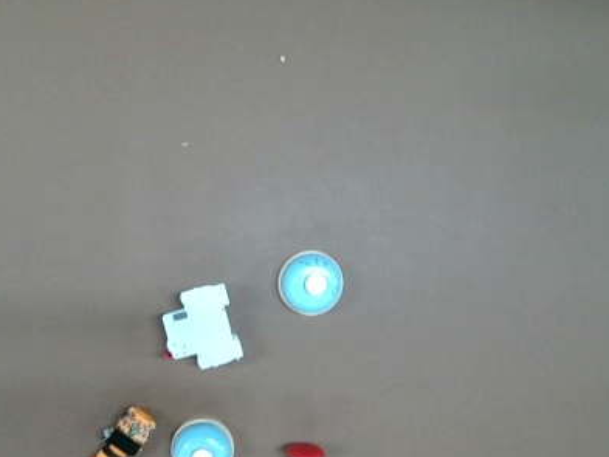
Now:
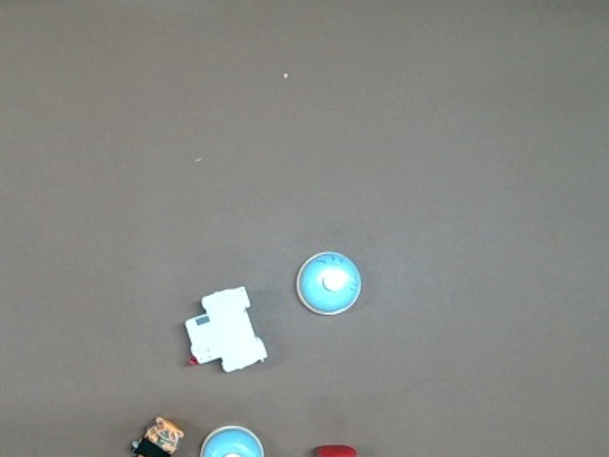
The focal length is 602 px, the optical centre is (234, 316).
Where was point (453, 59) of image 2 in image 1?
[460, 53]
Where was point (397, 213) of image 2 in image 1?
[386, 214]
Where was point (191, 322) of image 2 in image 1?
[168, 317]
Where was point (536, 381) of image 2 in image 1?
[509, 392]
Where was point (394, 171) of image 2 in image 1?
[387, 169]
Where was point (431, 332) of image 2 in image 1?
[410, 337]
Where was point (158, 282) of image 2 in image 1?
[137, 271]
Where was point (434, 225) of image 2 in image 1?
[423, 229]
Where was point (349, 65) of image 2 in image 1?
[350, 52]
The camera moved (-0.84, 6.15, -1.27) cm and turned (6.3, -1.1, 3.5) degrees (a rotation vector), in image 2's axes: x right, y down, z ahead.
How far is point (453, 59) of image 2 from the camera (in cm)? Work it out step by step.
Match in image 1: (460, 53)
Lens distortion: small
Without the rotation = (460, 53) rotated by (-6.3, 1.1, -3.5) degrees = (450, 114)
Shift in y = 114 − 59 = 55 px
Pixels from centre = 114 − 316 = -202 px
Depth = (focal length × move down − pixels from centre × move ahead) / shift = (602 × 6.15 − (-202) × (-1.27)) / 55 = (3702.3 − 256.54) / 55 = 3445.76 / 55 = 62.7 cm
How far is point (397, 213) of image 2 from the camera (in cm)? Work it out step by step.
Match in image 1: (386, 214)
Lens distortion: small
Without the rotation = (386, 214) rotated by (-6.3, 1.1, -3.5) degrees = (392, 271)
Shift in y = 271 − 213 = 58 px
Pixels from centre = 271 − 316 = -45 px
Depth = (focal length × move down − pixels from centre × move ahead) / shift = (602 × 6.15 − (-45) × (-1.27)) / 58 = (3702.3 − 57.15) / 58 = 3645.15 / 58 = 62.8 cm
